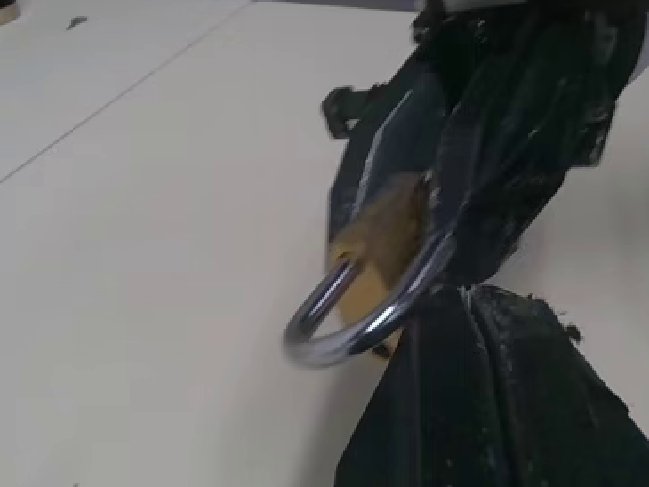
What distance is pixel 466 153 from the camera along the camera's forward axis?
113mm

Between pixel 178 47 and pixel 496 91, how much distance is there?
426 millimetres

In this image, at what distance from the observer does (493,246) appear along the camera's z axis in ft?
0.367

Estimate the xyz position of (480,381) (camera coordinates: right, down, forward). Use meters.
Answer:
(0.016, 0.014, 0.071)

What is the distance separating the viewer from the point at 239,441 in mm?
237

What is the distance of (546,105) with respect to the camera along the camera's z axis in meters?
0.125

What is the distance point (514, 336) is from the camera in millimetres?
76

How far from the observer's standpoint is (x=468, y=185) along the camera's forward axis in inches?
4.23

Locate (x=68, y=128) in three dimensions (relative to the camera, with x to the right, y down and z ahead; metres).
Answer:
(-0.144, -0.065, 0.419)

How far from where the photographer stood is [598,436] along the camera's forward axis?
0.206 ft

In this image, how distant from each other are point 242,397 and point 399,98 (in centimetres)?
14.9

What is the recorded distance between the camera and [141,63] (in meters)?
0.493

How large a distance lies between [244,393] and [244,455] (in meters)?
0.026

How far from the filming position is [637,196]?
0.332 metres

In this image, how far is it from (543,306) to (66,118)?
0.394m

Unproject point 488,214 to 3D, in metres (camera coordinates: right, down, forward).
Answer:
(0.026, -0.005, 0.110)
